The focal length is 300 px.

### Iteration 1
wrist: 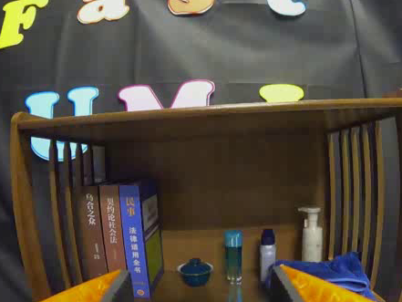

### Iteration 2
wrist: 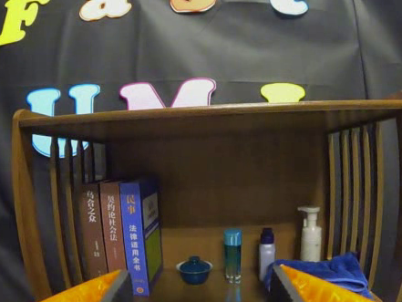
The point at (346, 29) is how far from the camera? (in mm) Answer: Around 1034 millimeters
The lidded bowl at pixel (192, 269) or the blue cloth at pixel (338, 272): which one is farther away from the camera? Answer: The lidded bowl
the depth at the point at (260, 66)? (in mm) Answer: Around 1034 millimeters
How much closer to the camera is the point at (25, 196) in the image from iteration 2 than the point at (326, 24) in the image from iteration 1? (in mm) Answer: 677 millimeters
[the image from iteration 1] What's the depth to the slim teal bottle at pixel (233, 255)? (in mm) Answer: Around 575 millimeters
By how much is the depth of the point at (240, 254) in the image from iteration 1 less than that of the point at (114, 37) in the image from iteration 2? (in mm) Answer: 496 millimeters
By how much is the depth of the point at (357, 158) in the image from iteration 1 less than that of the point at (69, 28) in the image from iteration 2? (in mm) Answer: 578 millimeters
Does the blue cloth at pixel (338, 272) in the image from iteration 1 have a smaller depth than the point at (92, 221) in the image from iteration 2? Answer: Yep
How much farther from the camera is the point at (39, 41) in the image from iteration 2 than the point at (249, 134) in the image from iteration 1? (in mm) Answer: 452 millimeters
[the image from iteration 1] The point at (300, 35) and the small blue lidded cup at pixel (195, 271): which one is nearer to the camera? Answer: The small blue lidded cup at pixel (195, 271)
